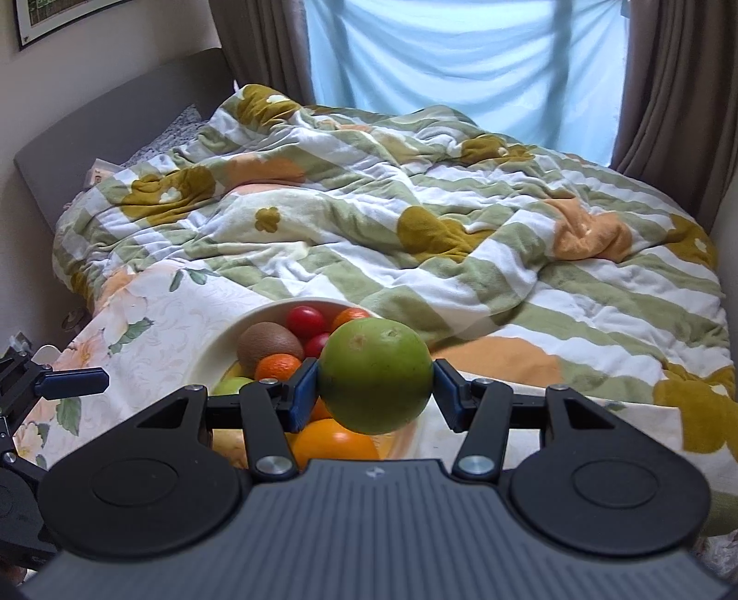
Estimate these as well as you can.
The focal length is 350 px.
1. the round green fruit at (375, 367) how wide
Approx. 0.042 m.
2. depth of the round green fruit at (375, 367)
Approx. 0.116 m.
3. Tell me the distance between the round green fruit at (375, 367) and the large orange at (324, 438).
Approx. 0.102 m.
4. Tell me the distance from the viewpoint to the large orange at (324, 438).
Approx. 0.190 m.
